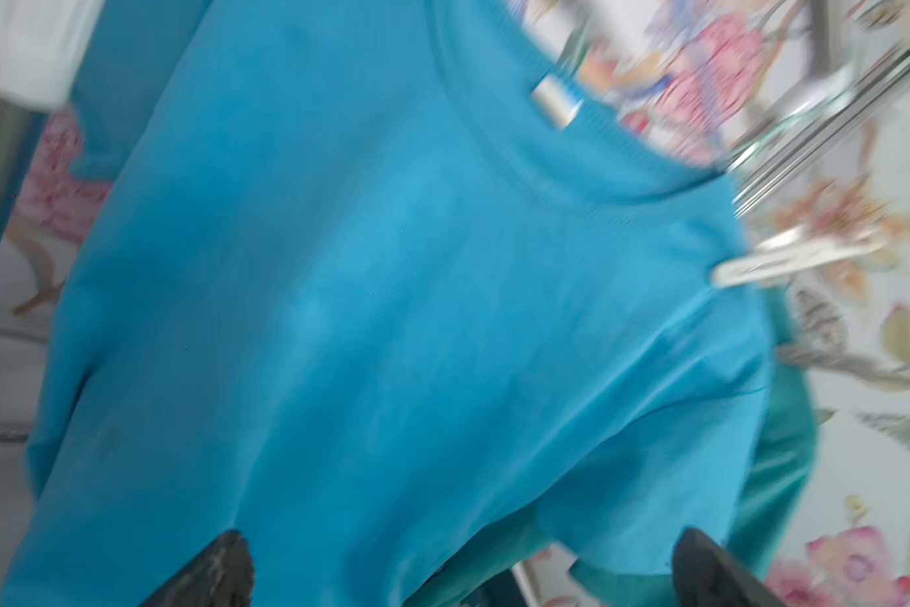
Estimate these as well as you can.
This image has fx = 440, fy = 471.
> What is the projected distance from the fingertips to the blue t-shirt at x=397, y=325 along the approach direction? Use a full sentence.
The remaining forward travel before the fingers are even with the blue t-shirt at x=397, y=325 is 17 centimetres.
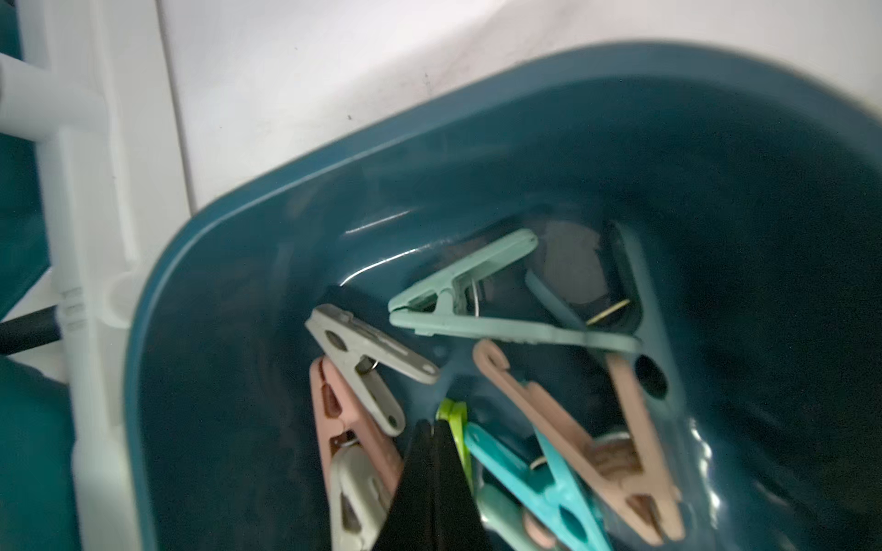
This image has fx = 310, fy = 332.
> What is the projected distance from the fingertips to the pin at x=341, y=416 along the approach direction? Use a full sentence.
The remaining forward travel before the fingers are even with the pin at x=341, y=416 is 2 centimetres.
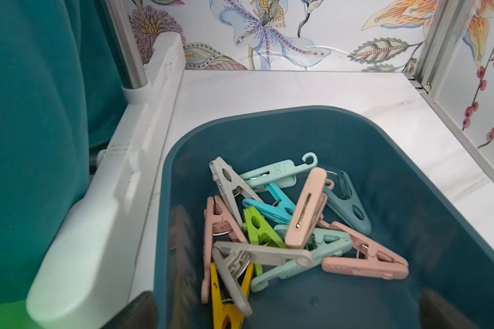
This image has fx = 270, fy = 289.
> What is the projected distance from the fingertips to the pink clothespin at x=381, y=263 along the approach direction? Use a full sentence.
The remaining forward travel before the fingers are even with the pink clothespin at x=381, y=263 is 7 centimetres.
